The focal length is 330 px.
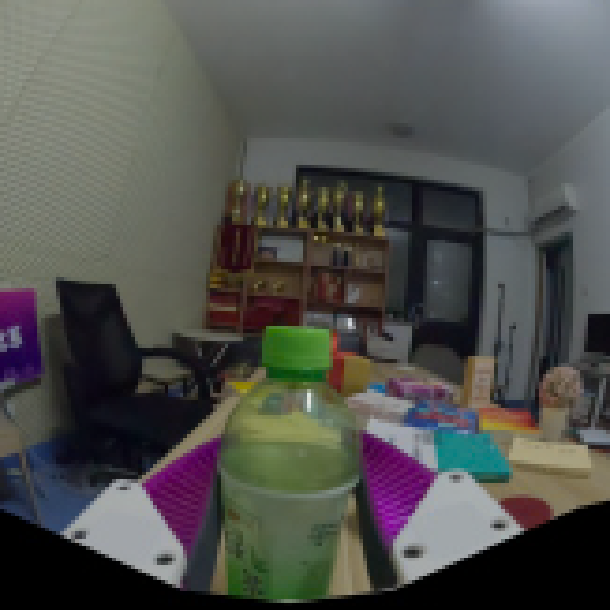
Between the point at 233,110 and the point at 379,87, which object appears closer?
the point at 379,87

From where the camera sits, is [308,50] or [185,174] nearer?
[308,50]

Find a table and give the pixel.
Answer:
(570, 492)

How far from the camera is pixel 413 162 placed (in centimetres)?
345.8

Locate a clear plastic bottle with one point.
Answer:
(290, 480)

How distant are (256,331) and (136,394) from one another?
6.137 feet

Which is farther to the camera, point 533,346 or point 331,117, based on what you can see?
point 533,346

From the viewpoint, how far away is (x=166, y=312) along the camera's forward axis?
243.2 cm

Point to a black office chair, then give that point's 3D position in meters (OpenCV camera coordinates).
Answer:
[114, 357], at (-0.861, 0.239, 1.288)

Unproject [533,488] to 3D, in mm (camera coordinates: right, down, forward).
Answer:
(342, 269, 327)

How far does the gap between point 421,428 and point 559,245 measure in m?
3.819

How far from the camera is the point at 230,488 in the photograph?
94 mm

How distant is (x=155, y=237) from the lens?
2.102 metres

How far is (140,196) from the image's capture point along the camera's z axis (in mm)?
1819

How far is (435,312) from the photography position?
3.439 meters

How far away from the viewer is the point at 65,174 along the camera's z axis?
44.49 inches

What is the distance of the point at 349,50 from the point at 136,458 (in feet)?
9.774

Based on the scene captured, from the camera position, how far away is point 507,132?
8.273 ft

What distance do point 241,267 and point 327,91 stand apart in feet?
6.297

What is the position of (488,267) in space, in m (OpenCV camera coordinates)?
(2.167, -0.438, 3.405)
